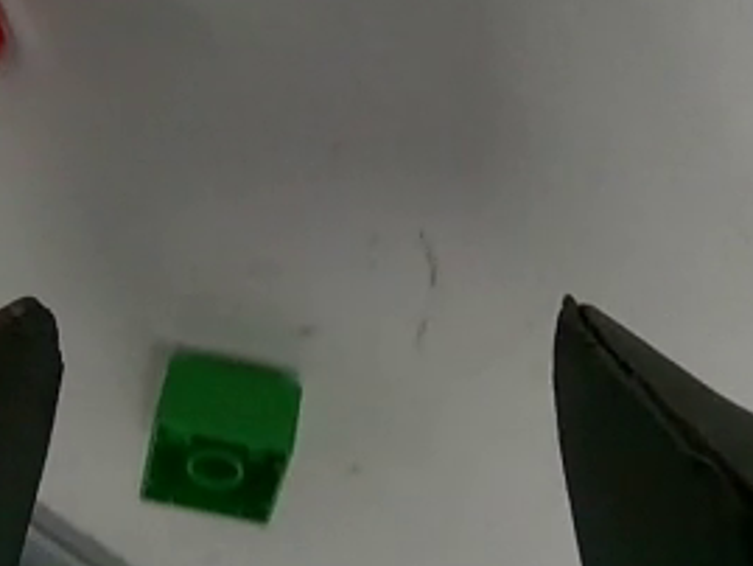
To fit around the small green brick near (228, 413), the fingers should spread 1.2 inches.
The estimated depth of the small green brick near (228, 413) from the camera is 9.8 inches.
